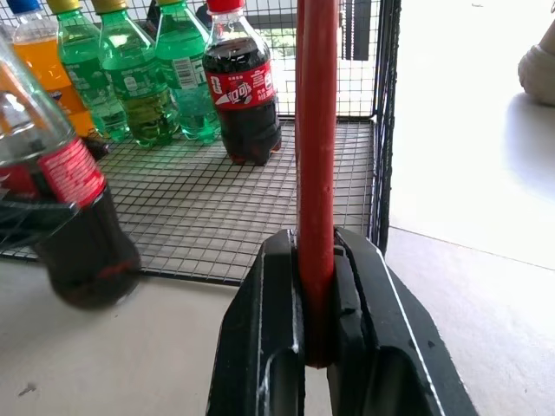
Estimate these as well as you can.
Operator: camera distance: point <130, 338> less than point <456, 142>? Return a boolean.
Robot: true
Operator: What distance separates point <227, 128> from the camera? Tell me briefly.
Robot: About 0.324 metres.
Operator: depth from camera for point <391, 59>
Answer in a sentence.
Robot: I'd estimate 0.171 metres.
